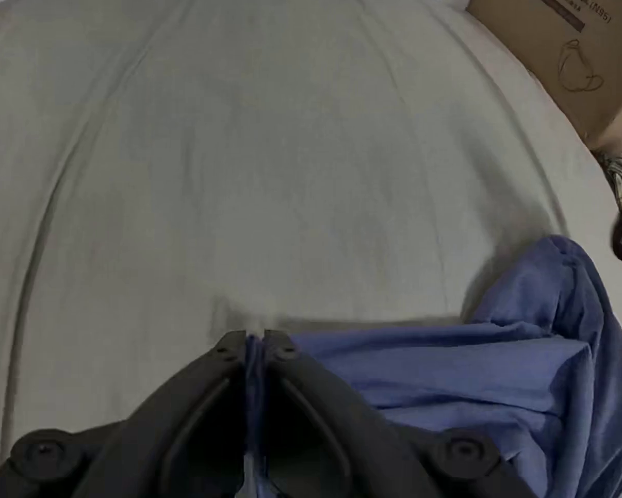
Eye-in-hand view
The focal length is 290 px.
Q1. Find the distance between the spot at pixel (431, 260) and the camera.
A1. 0.198 metres

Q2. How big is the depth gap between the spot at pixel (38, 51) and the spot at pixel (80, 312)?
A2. 0.064 metres

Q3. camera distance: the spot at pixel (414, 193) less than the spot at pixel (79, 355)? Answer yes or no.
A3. no

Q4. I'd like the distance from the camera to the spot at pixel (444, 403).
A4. 0.165 metres

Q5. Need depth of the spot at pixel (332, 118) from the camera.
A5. 0.230 metres

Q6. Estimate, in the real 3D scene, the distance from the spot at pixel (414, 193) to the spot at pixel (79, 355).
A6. 0.246 metres

